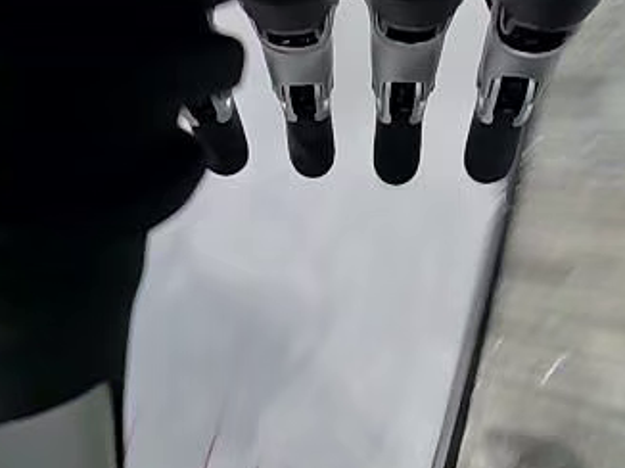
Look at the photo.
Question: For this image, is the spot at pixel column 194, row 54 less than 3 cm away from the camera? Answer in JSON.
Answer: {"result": false}

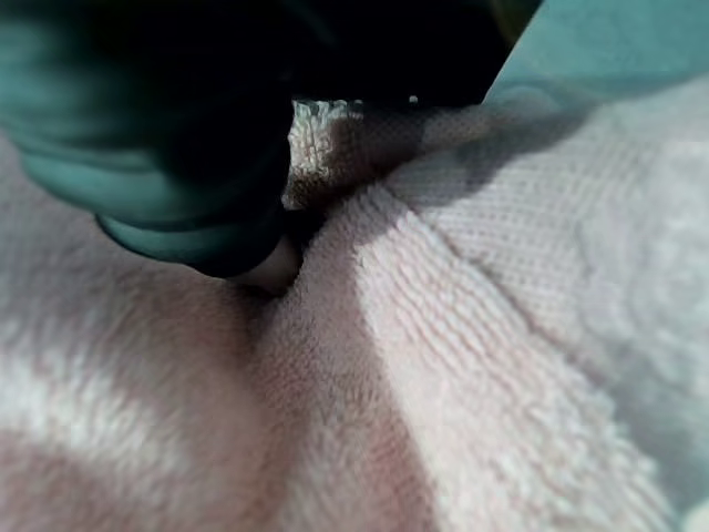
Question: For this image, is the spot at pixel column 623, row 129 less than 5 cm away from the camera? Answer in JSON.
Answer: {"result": false}

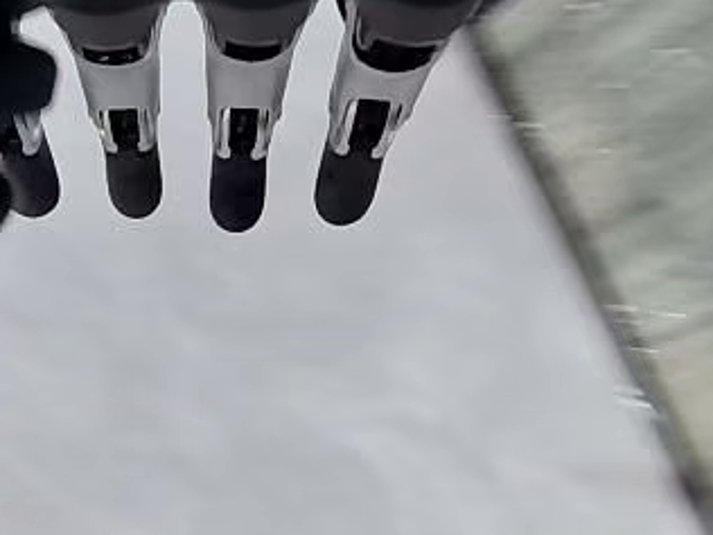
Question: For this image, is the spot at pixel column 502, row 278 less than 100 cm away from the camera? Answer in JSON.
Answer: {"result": true}

